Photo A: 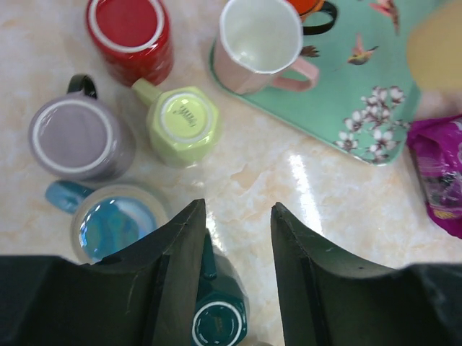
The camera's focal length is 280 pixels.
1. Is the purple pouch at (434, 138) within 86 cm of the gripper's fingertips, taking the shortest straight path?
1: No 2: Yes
2
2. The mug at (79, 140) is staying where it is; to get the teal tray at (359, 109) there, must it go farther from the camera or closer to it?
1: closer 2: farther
1
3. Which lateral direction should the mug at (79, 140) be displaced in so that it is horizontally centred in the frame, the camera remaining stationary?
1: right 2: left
1
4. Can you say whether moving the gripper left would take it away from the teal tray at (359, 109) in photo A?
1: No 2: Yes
2
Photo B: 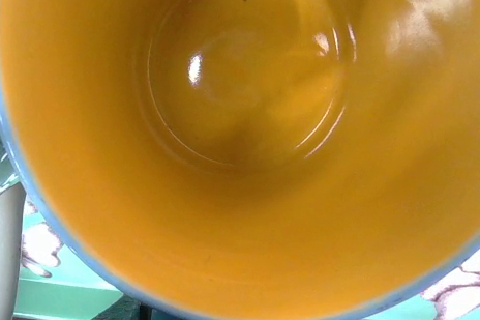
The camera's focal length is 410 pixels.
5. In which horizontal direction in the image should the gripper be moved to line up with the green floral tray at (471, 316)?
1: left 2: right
2
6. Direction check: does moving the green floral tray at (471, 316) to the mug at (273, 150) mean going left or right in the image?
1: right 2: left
2
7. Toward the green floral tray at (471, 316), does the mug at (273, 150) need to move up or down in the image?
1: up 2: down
2
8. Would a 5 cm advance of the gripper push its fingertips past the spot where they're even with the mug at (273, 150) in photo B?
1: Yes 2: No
1
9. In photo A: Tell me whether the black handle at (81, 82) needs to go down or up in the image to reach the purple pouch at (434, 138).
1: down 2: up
1
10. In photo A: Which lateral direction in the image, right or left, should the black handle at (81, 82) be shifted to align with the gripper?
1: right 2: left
1
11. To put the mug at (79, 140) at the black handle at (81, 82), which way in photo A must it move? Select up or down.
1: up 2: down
1
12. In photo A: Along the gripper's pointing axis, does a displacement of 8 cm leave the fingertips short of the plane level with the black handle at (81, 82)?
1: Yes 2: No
1
